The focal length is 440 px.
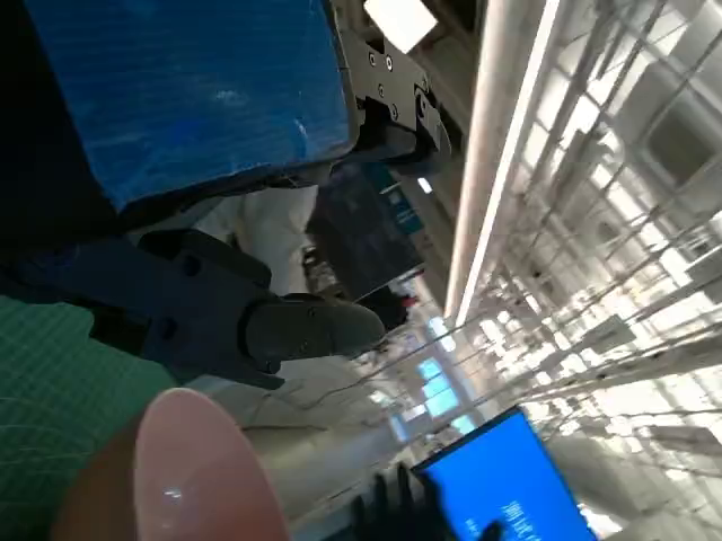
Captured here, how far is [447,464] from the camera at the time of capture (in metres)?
1.09

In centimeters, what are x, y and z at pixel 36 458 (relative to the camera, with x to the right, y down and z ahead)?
(-20.4, 11.7, 27.6)

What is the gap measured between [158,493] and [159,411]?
93mm

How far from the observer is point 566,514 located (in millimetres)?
1083

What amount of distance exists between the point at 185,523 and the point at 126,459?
0.14m

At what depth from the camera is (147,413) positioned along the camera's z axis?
10.63 inches

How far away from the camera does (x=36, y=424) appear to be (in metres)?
0.29

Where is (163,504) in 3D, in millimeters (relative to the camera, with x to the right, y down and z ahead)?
(-153, 180, 341)

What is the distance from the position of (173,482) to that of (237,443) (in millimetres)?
56

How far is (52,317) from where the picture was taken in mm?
358

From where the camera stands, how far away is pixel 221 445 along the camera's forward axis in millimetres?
356

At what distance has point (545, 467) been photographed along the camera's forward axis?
43.54 inches

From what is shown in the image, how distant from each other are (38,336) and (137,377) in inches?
4.93

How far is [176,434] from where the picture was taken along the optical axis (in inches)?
12.88

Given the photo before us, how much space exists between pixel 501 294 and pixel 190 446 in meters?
6.06

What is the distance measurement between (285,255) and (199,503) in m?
0.87

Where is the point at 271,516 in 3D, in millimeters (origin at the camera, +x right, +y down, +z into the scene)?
(-73, 200, 361)

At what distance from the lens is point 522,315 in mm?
5977
